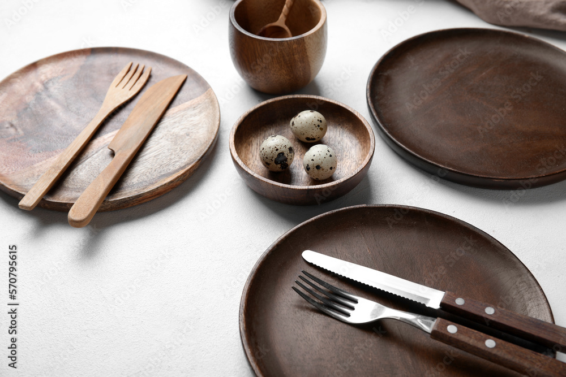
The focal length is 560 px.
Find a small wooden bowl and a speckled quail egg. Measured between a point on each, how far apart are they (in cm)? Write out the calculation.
Small wooden bowl: pixel (295, 177), depth ≈ 48.1 cm
Speckled quail egg: pixel (277, 152), depth ≈ 46.2 cm
Difference in the image plane ≈ 2.5 cm
Depth difference = 48.1 - 46.2 = 1.9 cm
Total distance = sqrt(difference in the image plane^2 + depth difference^2) = sqrt(2.5^2 + 1.9^2) = 3.1 cm
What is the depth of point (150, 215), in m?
0.475
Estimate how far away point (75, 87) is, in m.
0.561
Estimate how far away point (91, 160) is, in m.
0.495
